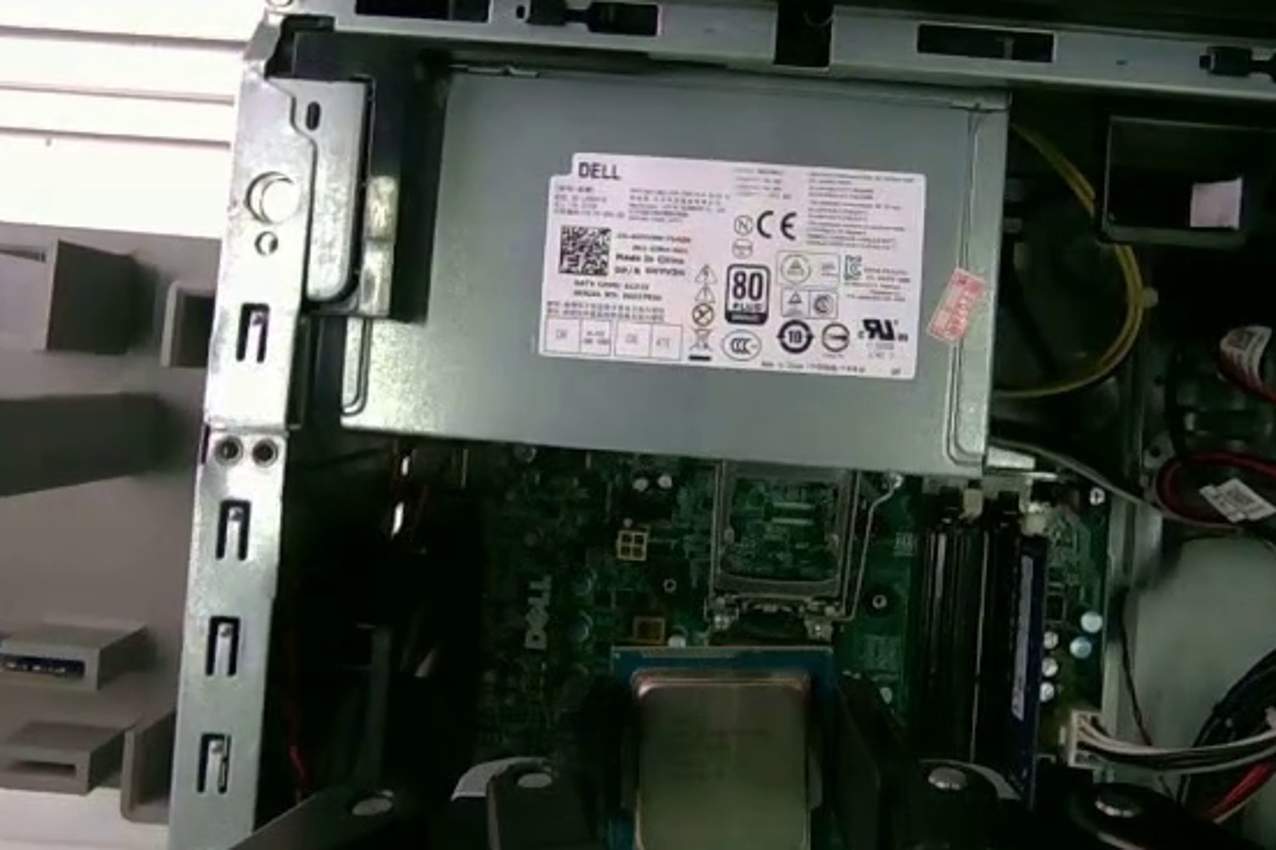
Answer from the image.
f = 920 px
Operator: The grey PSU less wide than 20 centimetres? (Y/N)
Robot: Y
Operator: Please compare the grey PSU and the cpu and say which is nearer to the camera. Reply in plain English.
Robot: When the grey PSU and the cpu are compared by distance to the camera, the closer is the cpu.
